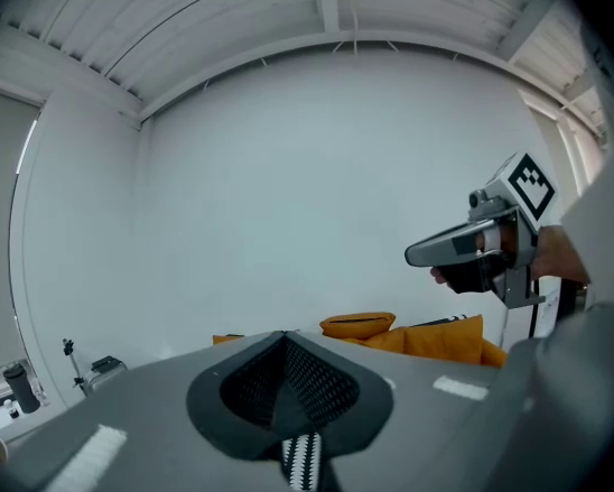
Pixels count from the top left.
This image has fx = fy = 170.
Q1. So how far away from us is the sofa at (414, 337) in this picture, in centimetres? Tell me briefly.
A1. Approximately 72 cm.

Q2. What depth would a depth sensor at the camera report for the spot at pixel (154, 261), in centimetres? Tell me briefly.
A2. I'd say 112 cm.

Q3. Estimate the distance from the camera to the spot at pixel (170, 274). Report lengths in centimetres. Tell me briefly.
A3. Depth: 110 cm.

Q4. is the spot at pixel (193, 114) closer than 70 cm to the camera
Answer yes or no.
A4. No.

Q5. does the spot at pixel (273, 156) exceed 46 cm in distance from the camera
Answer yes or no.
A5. Yes.

